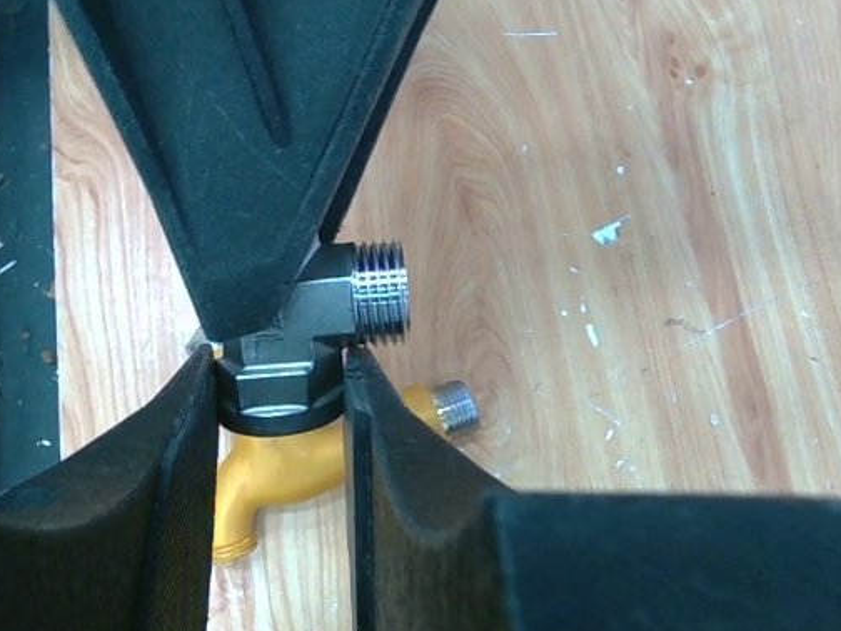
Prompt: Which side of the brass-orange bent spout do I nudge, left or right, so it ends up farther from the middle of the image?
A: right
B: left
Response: A

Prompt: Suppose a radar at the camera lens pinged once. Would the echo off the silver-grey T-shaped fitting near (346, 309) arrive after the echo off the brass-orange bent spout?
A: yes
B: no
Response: B

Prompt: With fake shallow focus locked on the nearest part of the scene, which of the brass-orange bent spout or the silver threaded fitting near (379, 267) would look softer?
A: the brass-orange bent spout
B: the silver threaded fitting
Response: A

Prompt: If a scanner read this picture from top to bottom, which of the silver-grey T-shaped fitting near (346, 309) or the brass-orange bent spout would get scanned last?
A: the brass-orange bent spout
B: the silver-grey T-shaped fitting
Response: A

